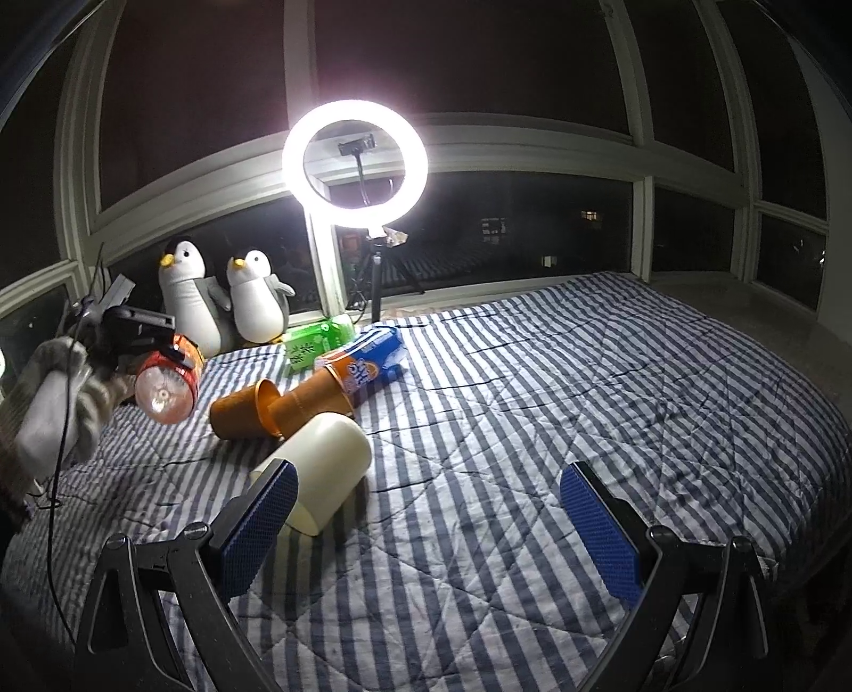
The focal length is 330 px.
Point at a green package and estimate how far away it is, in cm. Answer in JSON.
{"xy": [317, 343], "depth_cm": 52.8}
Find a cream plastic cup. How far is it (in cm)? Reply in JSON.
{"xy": [325, 468], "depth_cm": 25.5}
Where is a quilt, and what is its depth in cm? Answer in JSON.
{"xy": [533, 398], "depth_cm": 40.1}
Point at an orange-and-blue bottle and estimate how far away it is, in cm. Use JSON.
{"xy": [368, 362], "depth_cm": 44.1}
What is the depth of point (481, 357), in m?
0.508
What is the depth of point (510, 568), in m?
0.215
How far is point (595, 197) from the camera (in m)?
0.764
